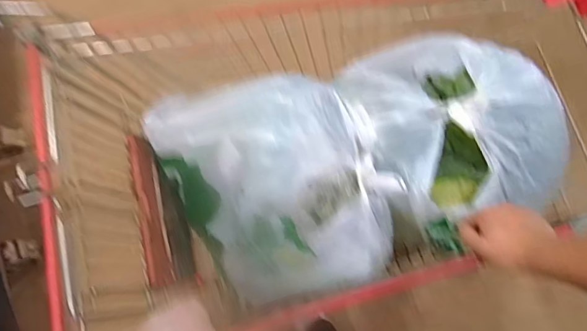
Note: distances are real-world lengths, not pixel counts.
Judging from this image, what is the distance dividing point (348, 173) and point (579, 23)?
47.5 centimetres

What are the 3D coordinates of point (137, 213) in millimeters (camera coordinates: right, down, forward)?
(-252, 77, 742)

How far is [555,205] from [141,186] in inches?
31.49

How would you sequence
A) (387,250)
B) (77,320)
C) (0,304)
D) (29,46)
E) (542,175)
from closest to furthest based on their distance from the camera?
(77,320) → (29,46) → (542,175) → (387,250) → (0,304)

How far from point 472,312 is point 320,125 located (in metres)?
0.88

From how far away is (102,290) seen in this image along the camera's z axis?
673 mm

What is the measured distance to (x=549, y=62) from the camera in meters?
0.88

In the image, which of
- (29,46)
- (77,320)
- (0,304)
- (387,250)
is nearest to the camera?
(77,320)

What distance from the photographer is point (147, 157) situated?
2.675 ft

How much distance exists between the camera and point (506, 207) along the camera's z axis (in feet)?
2.03

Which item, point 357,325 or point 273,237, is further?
point 357,325

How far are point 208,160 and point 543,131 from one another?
1.711 ft

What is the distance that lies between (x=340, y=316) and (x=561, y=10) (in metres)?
0.98

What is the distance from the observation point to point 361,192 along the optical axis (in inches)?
29.40

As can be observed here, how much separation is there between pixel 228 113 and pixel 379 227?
0.31 m

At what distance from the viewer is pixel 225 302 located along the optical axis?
37.69 inches

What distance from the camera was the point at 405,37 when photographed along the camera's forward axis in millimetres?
824

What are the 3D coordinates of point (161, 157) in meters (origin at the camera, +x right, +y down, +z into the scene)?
(-0.228, -0.013, 0.798)

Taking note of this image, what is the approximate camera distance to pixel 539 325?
1206mm

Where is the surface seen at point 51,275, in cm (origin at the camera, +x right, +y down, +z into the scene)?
(-28.7, 13.0, 54.6)

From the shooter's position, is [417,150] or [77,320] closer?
[77,320]

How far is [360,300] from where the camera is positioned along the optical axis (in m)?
1.33

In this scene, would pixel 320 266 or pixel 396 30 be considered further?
pixel 396 30
